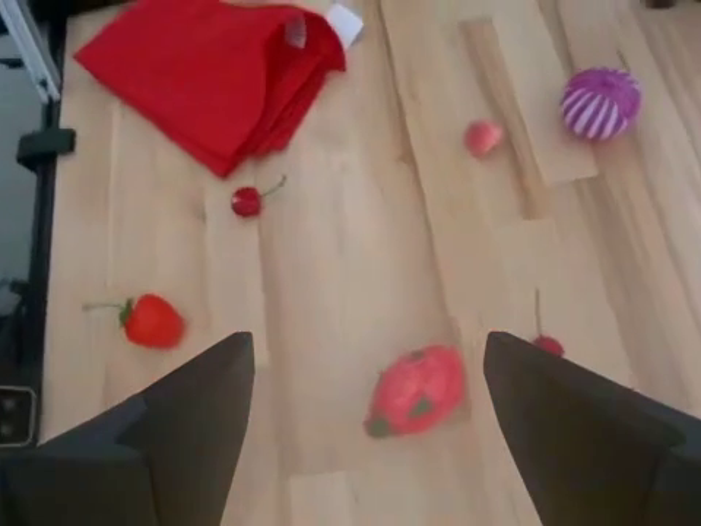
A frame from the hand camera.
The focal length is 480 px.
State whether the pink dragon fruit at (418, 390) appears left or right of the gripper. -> right
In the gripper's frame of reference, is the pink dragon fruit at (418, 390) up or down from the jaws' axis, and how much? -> 119 mm down
